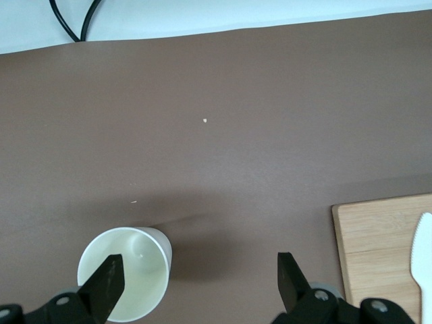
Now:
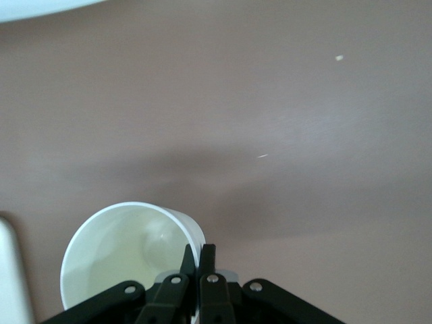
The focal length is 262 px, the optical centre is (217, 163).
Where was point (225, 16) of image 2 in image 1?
[112, 79]
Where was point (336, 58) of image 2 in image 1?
[203, 120]
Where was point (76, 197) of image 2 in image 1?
out of view
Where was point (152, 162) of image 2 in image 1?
[30, 204]
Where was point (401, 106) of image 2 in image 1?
[255, 165]
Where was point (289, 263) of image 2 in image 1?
hidden
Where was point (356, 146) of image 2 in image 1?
[217, 197]
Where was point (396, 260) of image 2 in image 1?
[250, 305]
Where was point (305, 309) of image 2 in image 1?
on the gripper
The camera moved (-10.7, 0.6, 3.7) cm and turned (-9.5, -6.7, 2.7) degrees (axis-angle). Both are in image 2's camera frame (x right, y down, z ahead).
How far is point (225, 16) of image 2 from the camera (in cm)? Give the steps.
In image 1: (112, 79)
Lens distortion: small
Without the rotation = (112, 79) rotated by (9.5, 6.7, -2.7) degrees = (136, 37)
Disparity in x = 136 - 225 = -89 px
Pixels from centre = 136 - 217 = -81 px
Depth = (focal length * move right - pixels from centre * move ahead) / disparity = (262 * (-10.7) - (-81) * 3.7) / (-89) = (-2803.4 - (-299.7)) / (-89) = -2503.7 / (-89) = 28.1 cm
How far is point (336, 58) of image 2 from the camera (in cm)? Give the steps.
In image 1: (203, 120)
Lens distortion: small
Without the rotation = (203, 120) rotated by (9.5, 6.7, -2.7) degrees = (231, 74)
Disparity in x = 231 - 336 = -105 px
Pixels from centre = 231 - 217 = 14 px
Depth = (focal length * move right - pixels from centre * move ahead) / disparity = (262 * (-10.7) - 14 * 3.7) / (-105) = (-2803.4 - 51.8) / (-105) = -2855.2 / (-105) = 27.2 cm
